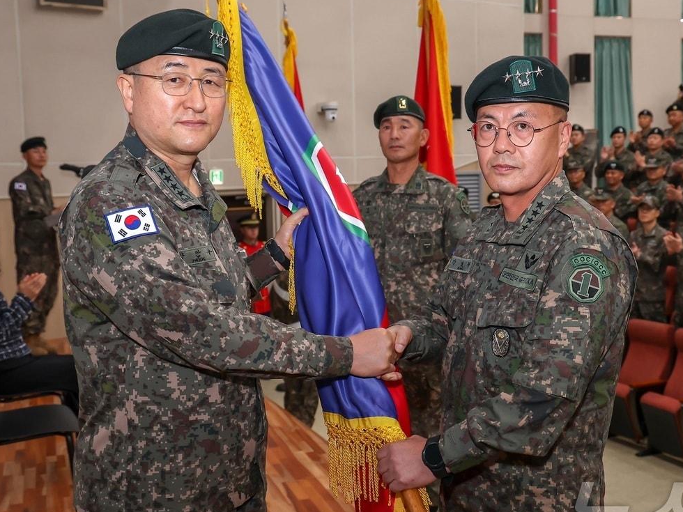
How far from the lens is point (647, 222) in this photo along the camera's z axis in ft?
19.0

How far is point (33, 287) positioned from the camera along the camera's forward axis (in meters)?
3.80

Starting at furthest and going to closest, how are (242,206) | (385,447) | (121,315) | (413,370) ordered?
1. (242,206)
2. (413,370)
3. (385,447)
4. (121,315)

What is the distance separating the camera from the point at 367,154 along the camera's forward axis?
9.12 m

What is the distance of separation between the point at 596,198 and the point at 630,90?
17.6ft

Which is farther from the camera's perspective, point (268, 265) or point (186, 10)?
point (268, 265)

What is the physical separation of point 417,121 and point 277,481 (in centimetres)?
201

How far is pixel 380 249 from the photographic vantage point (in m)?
3.65

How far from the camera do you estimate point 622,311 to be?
1.60m

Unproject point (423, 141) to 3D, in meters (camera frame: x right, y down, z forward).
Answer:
(0.43, -0.60, 3.68)

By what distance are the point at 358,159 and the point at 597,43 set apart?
4.80 m

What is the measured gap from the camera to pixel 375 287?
6.90ft

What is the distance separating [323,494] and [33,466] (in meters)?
1.69

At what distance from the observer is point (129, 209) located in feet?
4.85

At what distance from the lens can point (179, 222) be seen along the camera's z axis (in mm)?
1570

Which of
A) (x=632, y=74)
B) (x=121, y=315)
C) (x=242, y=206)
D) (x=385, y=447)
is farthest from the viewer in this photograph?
(x=632, y=74)

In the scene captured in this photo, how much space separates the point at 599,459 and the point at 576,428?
0.15 m

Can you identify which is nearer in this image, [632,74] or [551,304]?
[551,304]

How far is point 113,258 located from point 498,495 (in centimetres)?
104

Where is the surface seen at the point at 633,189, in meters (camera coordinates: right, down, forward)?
(3.69, -0.84, 8.84)

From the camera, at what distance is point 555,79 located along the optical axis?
1700mm

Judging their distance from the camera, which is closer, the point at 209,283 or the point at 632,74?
the point at 209,283

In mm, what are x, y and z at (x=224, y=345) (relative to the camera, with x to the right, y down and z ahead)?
(-236, 181, 1445)
